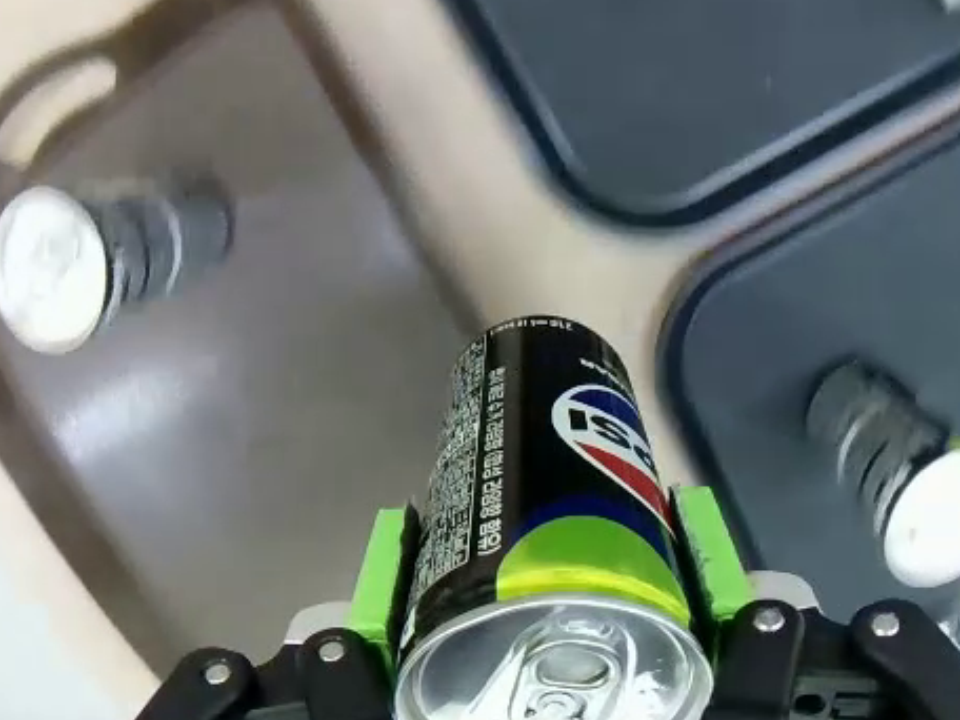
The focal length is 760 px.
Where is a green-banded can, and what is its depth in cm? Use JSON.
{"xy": [550, 653], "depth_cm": 10.7}
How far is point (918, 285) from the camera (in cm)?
33.0
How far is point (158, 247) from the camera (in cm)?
27.0
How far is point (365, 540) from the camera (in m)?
0.385
